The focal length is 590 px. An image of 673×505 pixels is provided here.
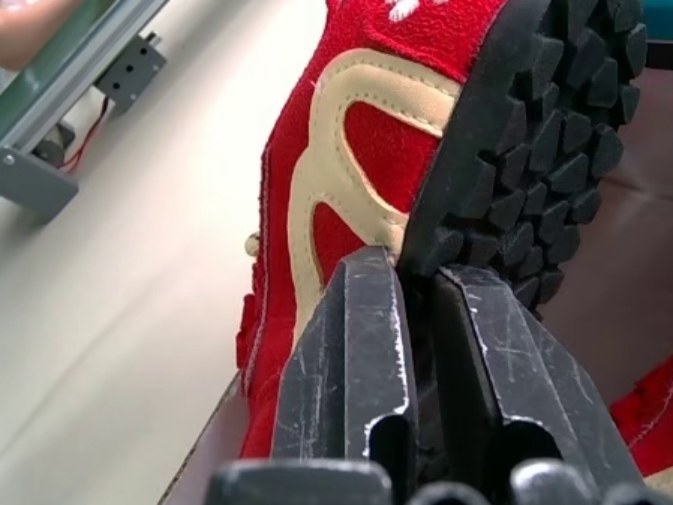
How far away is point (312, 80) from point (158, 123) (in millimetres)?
417

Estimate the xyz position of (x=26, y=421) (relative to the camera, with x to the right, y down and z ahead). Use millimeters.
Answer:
(-198, 108, 388)

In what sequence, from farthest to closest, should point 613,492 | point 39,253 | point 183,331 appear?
point 39,253
point 183,331
point 613,492

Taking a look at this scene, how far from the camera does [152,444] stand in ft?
1.024

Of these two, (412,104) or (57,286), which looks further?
(57,286)

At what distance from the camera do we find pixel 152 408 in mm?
326

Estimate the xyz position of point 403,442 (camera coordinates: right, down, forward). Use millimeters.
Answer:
(7, 21, 64)

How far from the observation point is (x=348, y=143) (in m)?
0.110

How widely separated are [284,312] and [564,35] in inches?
3.35

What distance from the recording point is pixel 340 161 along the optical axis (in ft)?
0.366

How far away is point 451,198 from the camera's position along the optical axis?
9.5cm

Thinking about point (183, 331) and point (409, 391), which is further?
point (183, 331)

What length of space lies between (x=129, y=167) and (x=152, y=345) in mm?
196

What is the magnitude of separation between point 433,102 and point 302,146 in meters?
0.036

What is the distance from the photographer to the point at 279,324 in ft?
0.473

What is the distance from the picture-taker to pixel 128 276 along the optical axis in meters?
0.409

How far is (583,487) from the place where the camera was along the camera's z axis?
49mm

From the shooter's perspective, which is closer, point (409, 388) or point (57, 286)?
point (409, 388)

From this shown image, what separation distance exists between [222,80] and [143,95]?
0.105m

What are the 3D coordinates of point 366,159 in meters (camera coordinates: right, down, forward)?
(0.005, -0.017, 0.107)

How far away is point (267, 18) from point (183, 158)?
0.142m

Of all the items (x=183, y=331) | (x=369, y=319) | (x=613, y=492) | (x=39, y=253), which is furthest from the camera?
(x=39, y=253)

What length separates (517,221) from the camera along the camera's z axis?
0.112m
